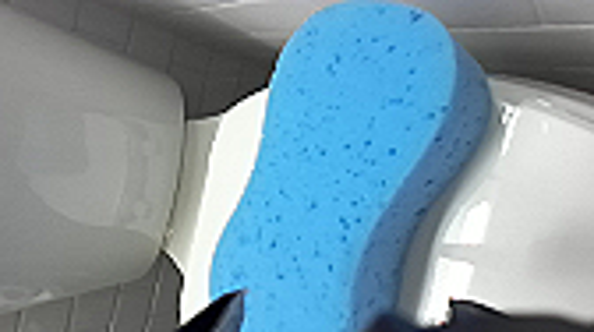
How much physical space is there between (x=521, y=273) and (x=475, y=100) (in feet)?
0.293

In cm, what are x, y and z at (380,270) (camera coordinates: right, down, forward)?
(4.8, 5.4, 16.3)

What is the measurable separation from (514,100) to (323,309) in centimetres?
14.8

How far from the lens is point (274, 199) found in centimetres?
18.1

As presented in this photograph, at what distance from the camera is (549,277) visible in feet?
0.478

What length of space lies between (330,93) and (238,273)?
123mm

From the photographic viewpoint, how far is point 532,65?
0.832ft

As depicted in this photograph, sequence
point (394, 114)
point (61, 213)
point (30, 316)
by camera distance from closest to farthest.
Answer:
point (394, 114) < point (61, 213) < point (30, 316)

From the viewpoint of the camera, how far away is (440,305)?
0.573 ft

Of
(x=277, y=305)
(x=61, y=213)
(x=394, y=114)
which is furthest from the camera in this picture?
(x=61, y=213)

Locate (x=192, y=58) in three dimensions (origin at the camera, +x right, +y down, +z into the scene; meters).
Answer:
(-0.183, -0.211, 0.589)

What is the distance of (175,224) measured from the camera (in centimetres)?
46.3

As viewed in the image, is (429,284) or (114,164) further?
(114,164)

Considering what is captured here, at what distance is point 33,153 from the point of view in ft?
1.097

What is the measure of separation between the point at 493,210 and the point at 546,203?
22 mm

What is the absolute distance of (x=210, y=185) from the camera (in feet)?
1.133

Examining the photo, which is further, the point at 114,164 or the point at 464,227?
the point at 114,164

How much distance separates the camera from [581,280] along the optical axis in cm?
13.9

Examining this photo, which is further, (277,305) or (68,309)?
(68,309)

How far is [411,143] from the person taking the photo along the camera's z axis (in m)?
0.132

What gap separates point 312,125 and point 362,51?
0.146ft

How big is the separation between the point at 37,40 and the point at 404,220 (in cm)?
43.7

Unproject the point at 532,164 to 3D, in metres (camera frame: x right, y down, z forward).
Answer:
(0.121, -0.002, 0.152)
